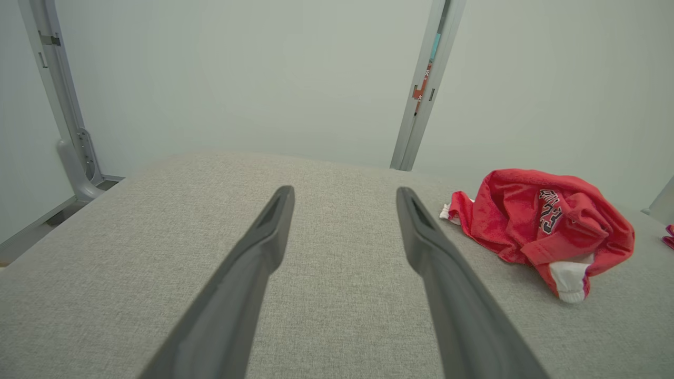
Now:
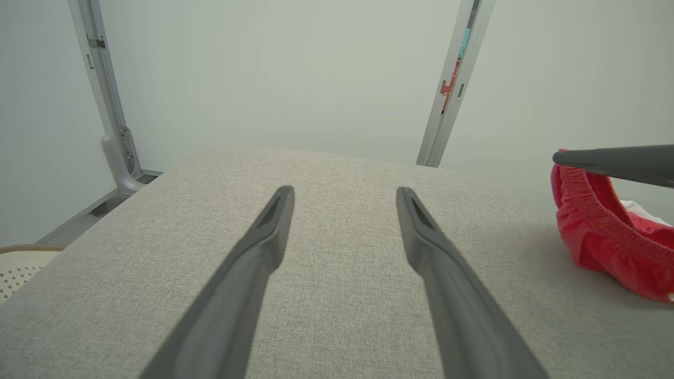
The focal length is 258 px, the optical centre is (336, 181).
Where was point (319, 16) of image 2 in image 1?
[290, 17]
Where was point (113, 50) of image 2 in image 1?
[69, 49]
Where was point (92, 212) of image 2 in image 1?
[48, 222]
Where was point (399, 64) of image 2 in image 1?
[372, 68]
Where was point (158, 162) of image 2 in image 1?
[119, 167]
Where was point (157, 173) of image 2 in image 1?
[118, 179]
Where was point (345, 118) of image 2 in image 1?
[318, 121]
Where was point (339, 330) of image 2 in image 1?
[303, 348]
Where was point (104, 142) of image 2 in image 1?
[59, 146]
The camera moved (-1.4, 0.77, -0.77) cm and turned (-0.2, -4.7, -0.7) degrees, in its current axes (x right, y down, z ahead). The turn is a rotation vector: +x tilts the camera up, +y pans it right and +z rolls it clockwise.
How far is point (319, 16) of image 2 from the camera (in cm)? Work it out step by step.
Same point in image 1: (290, 17)
Lens distortion: small
Without the rotation = (290, 17) rotated by (0.2, 4.7, 0.7) degrees = (313, 17)
Shift in x = 313 − 319 = -6 px, too small to triangulate
Depth by eye ≈ 65.4 cm
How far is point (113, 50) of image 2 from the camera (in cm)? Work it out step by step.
Same point in image 1: (69, 49)
Lens distortion: too large to triangulate
Depth by eye ≈ 73.2 cm
